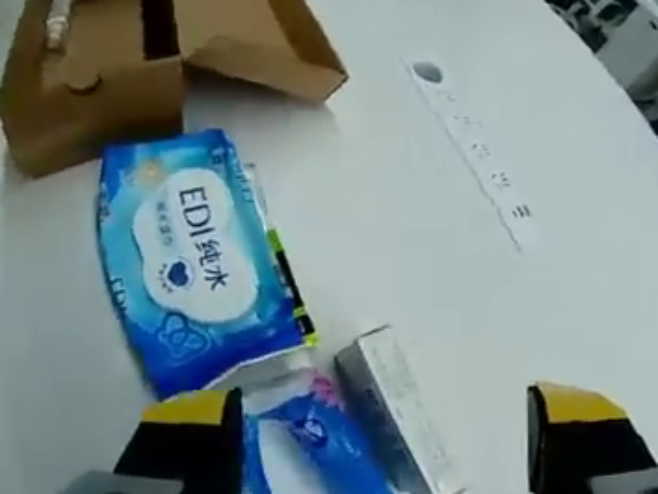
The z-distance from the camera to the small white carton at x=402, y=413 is 210 millimeters.
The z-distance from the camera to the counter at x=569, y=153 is 464 millimeters.
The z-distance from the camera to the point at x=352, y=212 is 335 millimeters.
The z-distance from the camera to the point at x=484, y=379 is 296 millimeters.
